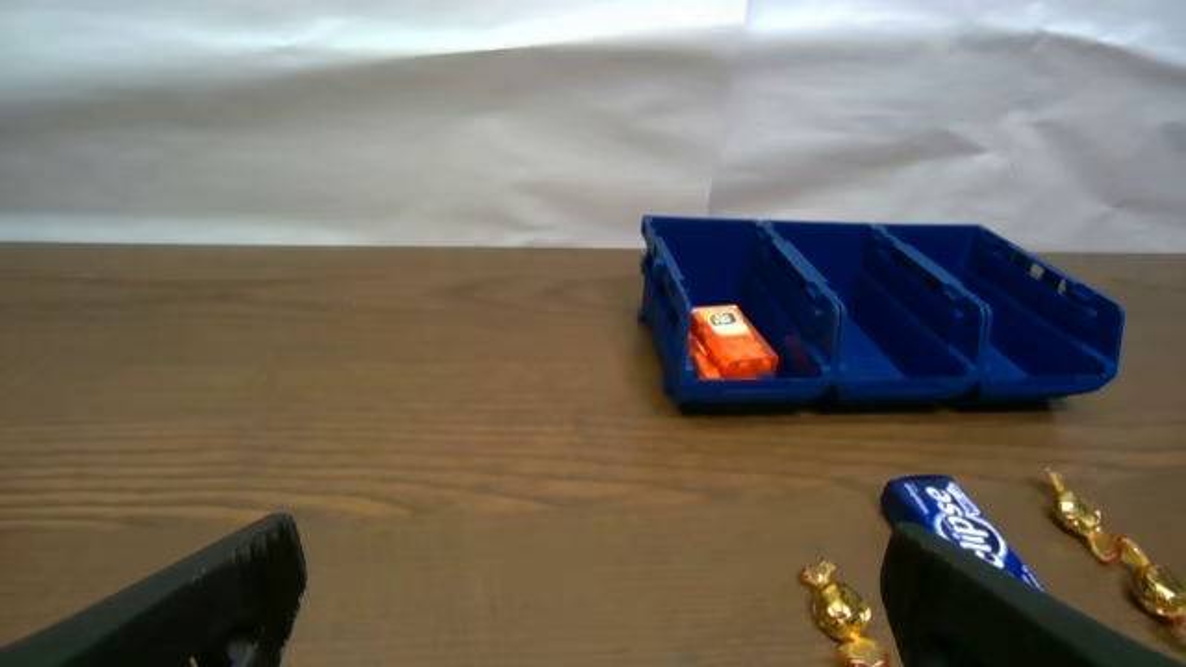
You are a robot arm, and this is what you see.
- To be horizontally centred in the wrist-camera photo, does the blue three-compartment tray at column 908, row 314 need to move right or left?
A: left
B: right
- A
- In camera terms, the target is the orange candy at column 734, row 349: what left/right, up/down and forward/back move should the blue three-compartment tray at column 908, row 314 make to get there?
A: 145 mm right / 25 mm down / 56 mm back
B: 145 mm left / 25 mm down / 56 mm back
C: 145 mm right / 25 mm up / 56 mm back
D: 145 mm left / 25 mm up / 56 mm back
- B
